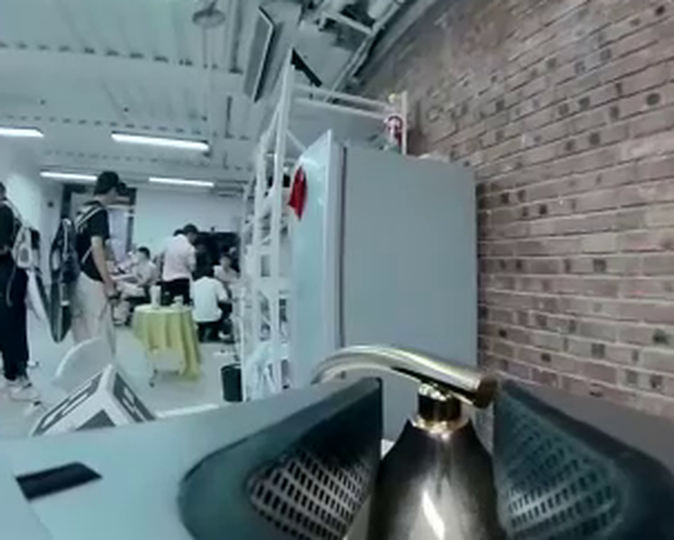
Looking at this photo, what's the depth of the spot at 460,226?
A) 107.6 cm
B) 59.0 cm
A
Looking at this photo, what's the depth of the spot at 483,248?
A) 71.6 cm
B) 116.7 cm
B
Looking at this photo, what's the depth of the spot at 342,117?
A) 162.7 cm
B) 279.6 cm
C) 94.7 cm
A
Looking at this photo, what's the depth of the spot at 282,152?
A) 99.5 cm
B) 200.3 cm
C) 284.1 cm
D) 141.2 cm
D
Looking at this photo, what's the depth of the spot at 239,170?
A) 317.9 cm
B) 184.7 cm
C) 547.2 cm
C
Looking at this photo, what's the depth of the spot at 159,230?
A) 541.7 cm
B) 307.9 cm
A
